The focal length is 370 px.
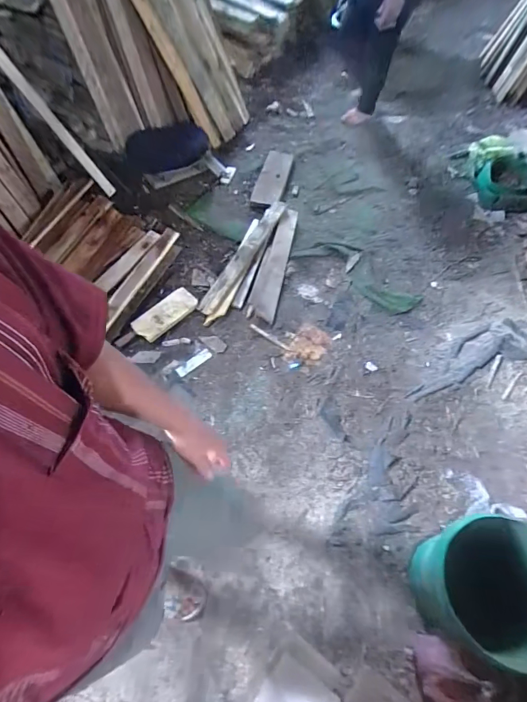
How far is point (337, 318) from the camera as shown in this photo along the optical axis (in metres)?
1.710

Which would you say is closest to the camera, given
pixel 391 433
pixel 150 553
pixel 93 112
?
pixel 150 553

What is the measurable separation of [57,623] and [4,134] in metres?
1.955

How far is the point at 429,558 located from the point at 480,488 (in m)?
0.339

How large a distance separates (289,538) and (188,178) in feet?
5.999

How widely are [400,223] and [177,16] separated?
139.3cm

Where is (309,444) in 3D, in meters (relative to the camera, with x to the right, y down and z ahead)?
(0.172, 0.354, 1.411)

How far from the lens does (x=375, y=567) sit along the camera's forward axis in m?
1.171

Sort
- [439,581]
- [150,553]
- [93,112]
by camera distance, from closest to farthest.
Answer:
[150,553]
[439,581]
[93,112]

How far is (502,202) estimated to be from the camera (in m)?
1.972

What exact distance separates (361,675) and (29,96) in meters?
2.383

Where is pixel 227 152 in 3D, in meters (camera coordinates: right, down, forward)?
(-0.224, -1.219, 2.301)

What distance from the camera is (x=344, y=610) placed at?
1.112 metres

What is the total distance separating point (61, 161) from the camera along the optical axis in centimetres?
179.7

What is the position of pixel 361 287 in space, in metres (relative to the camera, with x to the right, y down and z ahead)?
(0.457, -0.299, 1.749)

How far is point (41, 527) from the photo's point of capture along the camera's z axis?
0.250 metres

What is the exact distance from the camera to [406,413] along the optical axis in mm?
1440

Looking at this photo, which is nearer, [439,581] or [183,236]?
[439,581]

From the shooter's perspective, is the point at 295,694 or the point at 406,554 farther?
the point at 406,554

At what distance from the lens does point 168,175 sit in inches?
80.75

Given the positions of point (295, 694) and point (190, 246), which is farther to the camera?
point (190, 246)

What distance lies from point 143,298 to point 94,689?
1.371 m

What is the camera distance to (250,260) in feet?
5.990
